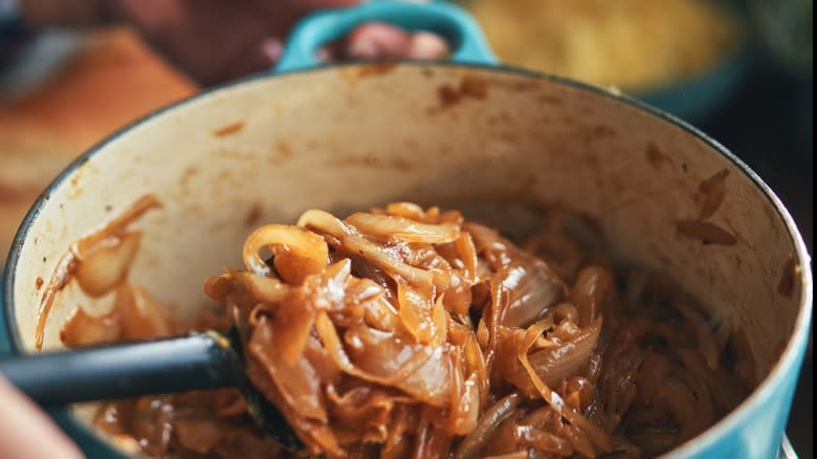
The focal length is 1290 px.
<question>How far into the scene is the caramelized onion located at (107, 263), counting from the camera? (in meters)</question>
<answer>Around 0.406 m</answer>
